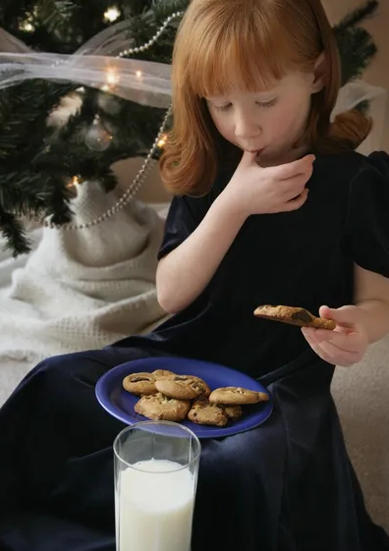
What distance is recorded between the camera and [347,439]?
1062 millimetres

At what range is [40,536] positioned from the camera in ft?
2.76

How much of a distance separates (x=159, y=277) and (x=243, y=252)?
113mm

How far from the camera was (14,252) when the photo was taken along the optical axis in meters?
1.18

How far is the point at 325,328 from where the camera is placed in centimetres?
78

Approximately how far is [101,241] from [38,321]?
0.19 meters

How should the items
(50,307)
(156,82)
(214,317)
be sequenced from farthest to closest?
1. (50,307)
2. (156,82)
3. (214,317)

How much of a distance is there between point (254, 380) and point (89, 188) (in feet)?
2.04

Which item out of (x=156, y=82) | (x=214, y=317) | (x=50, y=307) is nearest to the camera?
(x=214, y=317)

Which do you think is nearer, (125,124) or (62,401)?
(62,401)

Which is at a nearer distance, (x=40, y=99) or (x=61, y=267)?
(x=40, y=99)

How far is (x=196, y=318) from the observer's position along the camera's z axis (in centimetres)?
97

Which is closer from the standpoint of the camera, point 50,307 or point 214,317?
point 214,317

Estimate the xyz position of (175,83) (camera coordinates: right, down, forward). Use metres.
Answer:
(-0.02, -0.23, 0.89)

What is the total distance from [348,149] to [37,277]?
69 cm

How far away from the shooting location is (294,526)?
84cm

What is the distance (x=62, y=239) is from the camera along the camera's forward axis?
1.38 metres

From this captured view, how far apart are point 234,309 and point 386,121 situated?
90cm

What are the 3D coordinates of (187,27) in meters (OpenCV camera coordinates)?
(-0.01, -0.28, 0.84)

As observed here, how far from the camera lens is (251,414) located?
2.71 ft

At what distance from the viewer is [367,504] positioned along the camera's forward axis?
973 millimetres

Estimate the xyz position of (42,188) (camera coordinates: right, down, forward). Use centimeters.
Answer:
(-22, -13, 109)

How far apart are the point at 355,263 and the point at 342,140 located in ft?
0.52
